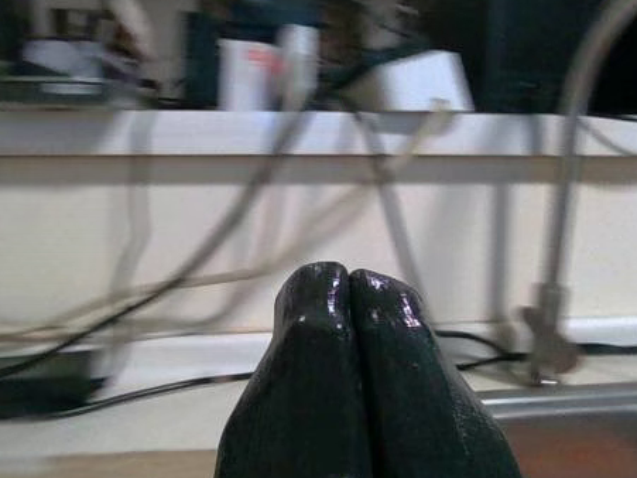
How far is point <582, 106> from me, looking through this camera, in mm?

Around 464 mm.

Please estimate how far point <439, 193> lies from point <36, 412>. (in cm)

Close to 39.7 cm.

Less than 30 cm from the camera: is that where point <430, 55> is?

no

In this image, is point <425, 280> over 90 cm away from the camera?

no

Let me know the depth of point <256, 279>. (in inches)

Around 20.6 in.

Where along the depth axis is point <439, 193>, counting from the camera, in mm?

Its depth is about 537 mm.

